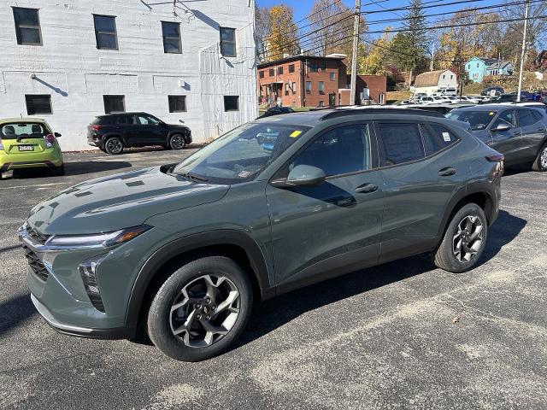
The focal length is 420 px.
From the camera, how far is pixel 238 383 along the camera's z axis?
2.71 metres

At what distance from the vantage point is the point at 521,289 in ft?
13.2

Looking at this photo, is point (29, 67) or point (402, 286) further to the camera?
point (29, 67)

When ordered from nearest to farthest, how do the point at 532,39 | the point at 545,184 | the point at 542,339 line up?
the point at 542,339 < the point at 545,184 < the point at 532,39

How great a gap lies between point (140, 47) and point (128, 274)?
767 inches

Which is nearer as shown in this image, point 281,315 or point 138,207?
point 138,207

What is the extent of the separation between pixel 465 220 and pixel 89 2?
19.2 m

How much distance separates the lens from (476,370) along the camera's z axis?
2.81 metres

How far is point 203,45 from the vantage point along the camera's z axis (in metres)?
21.2

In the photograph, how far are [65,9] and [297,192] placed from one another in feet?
62.1

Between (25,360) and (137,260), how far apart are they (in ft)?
4.07

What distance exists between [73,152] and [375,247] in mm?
18010

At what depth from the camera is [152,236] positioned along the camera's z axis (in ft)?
8.54

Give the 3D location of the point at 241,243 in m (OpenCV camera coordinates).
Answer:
(-0.22, 0.26, 2.89)

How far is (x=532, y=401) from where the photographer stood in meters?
2.50

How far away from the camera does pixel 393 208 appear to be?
145 inches

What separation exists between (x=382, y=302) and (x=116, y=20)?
1934 centimetres

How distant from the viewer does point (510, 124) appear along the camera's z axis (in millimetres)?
9742

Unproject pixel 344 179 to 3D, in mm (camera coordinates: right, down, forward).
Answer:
(583, -206, 3420)

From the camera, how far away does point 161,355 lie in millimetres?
2998

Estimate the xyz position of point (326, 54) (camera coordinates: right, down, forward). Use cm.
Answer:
(850, -2438, 6762)

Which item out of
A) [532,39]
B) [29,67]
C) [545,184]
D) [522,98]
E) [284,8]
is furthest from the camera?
[284,8]

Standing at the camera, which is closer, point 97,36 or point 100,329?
point 100,329
